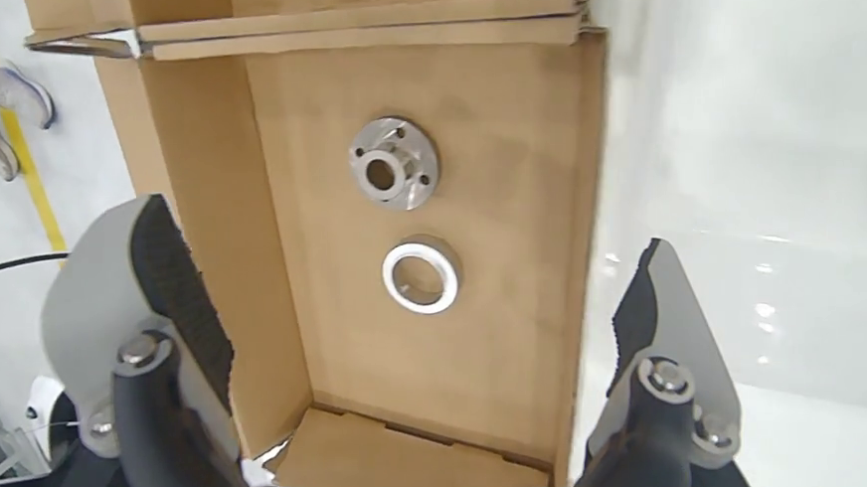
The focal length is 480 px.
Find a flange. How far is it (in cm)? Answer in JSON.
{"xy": [394, 163], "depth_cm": 25.7}
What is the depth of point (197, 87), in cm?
27.4
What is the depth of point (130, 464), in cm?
6.8
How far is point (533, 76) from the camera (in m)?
0.230
